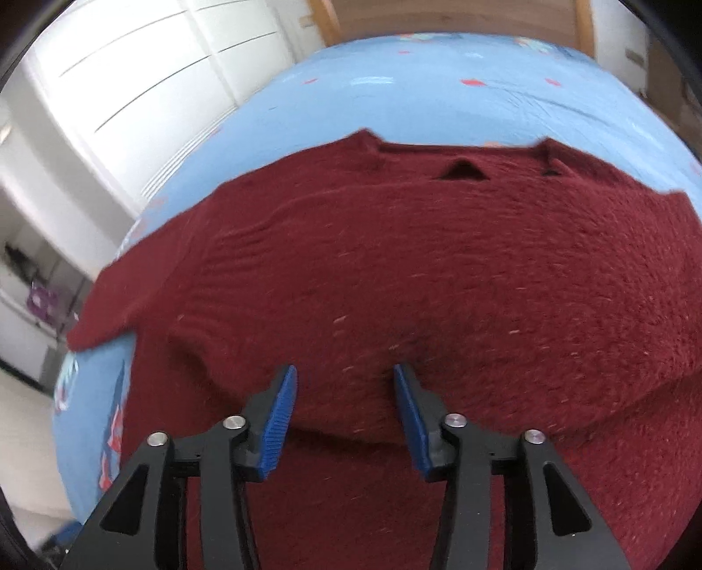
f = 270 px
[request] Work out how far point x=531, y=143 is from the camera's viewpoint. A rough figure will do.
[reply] 20 centimetres
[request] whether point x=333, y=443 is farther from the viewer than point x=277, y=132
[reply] no
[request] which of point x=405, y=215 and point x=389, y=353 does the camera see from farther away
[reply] point x=405, y=215
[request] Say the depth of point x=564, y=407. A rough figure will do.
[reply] 9 centimetres
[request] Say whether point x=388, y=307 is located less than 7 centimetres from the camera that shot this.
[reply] no
